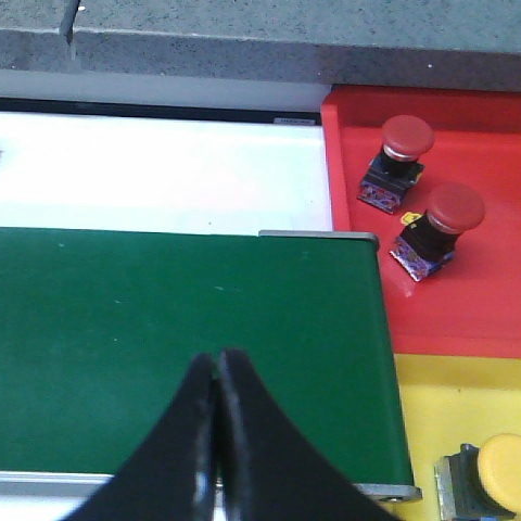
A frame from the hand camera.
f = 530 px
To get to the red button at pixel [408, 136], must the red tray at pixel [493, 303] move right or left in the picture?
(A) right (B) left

B

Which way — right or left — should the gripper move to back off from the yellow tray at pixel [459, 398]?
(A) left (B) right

A

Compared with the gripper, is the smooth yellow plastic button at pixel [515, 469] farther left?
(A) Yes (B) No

B

